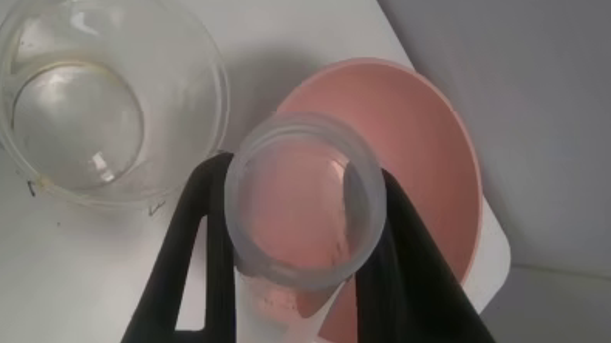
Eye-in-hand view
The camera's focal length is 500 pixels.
<question>Next: depth of the spot at (545,314) minus depth of the spot at (149,224). Reply in plain English.</question>
<answer>The range offset of the spot at (545,314) beyond the spot at (149,224) is 21.2 cm.</answer>
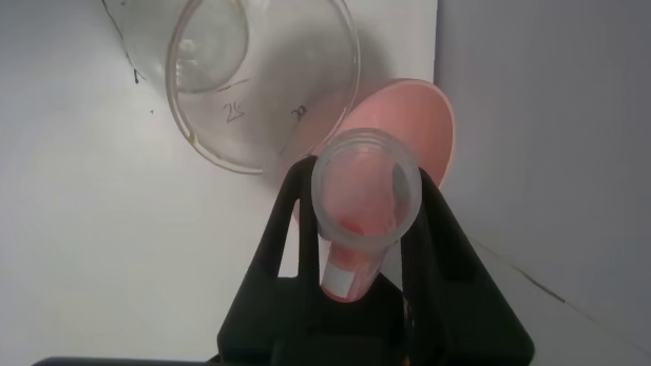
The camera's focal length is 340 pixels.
<question>Next: depth of the spot at (556,206) minus depth of the spot at (21,258). Reply in plain English.</question>
<answer>The range offset of the spot at (556,206) beyond the spot at (21,258) is 10.5 cm.</answer>
